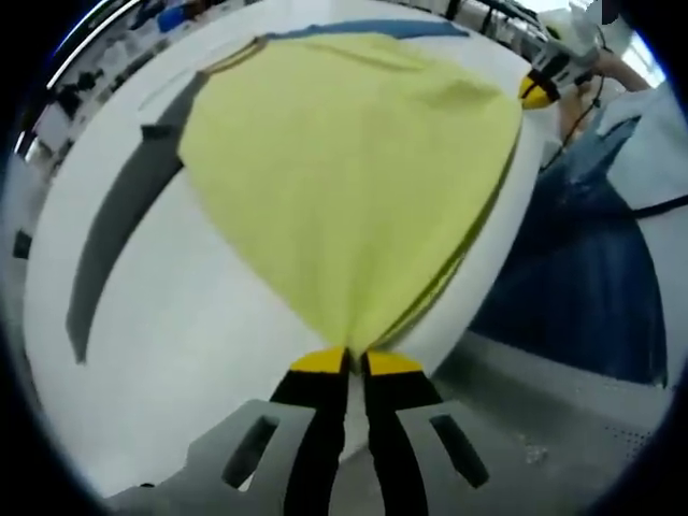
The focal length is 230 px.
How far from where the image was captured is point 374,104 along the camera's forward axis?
0.582 ft

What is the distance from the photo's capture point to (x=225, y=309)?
0.420 feet

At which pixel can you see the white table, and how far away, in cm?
(183, 323), 12.3 cm

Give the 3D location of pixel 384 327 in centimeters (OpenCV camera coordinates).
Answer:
(1.7, 4.2, 12.0)

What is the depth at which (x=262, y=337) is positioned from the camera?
0.124 m

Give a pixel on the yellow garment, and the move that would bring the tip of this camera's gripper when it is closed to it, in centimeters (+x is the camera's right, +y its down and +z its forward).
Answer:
(349, 161), offset (0.1, -11.6, 3.3)

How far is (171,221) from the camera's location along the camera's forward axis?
0.146 metres

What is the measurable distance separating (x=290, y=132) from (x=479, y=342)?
212mm

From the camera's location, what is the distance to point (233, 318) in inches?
4.98

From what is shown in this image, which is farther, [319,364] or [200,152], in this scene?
[200,152]

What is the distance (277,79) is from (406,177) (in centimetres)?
19.4

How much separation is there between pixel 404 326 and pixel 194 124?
0.281 m

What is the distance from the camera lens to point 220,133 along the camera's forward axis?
16.9 cm

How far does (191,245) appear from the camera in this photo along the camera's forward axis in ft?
0.460

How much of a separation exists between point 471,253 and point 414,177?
66mm

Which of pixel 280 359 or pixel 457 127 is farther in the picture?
pixel 457 127

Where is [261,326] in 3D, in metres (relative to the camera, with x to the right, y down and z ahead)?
(-0.055, 0.045, 0.126)

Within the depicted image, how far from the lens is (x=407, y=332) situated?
12.6cm

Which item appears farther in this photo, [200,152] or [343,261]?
[200,152]
